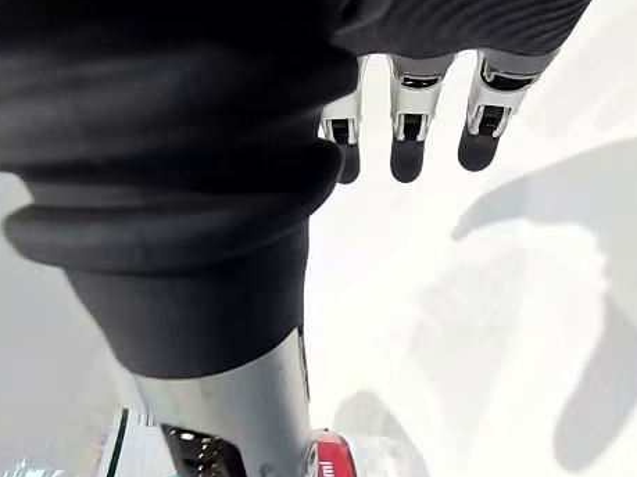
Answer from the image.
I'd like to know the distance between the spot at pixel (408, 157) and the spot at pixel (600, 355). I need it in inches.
approx. 3.6 in
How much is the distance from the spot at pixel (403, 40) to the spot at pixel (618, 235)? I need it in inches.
approx. 3.6 in
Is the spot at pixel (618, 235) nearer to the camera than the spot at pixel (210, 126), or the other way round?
the spot at pixel (210, 126)
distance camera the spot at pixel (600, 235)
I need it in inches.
approx. 4.8 in
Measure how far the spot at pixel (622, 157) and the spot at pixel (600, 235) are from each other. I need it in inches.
approx. 1.0 in
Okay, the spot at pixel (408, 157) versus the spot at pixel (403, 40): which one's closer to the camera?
the spot at pixel (403, 40)
